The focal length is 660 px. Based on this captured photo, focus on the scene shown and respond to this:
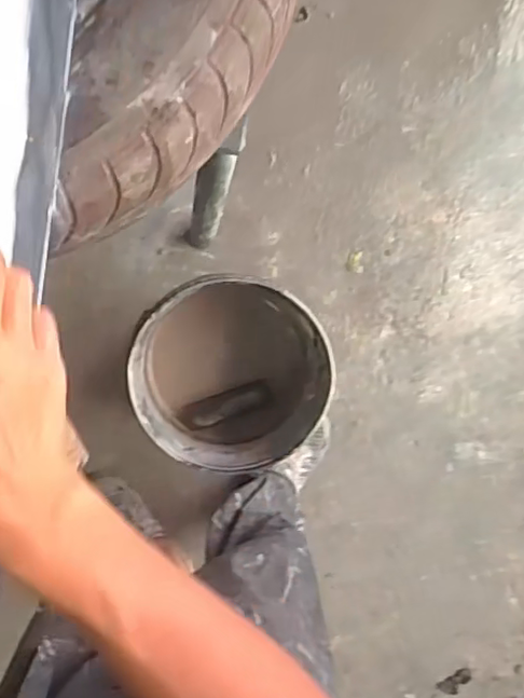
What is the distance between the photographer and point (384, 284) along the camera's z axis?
135.5 centimetres

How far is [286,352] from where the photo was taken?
1.28m

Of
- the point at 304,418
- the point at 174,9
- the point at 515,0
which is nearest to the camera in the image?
the point at 174,9

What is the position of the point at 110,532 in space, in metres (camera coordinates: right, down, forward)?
(-0.079, 0.095, 0.334)

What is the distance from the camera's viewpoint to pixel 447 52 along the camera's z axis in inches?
49.83

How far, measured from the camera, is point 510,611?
4.655 feet

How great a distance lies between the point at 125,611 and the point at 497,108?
126.2 cm

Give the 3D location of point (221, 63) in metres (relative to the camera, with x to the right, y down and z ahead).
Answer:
(-0.026, -0.180, 0.423)

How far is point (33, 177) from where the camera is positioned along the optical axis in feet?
1.30

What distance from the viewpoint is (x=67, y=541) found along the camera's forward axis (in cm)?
31.5

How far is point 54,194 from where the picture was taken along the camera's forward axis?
1.366ft

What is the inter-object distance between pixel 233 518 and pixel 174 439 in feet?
0.67

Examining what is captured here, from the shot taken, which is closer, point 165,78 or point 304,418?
point 165,78

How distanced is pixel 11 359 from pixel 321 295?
108.2 cm

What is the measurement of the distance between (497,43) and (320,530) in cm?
100.9

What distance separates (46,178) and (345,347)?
3.357 feet

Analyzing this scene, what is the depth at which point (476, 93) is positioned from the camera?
1295 millimetres

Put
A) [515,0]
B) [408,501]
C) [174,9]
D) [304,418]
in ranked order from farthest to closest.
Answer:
[408,501]
[515,0]
[304,418]
[174,9]

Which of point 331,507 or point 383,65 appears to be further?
point 331,507

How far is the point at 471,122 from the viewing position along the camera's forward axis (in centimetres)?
131.5

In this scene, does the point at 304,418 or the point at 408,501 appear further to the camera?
the point at 408,501

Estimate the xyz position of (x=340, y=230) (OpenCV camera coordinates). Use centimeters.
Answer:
(15.4, -23.4, 133.0)

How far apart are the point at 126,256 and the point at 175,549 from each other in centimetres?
61.3
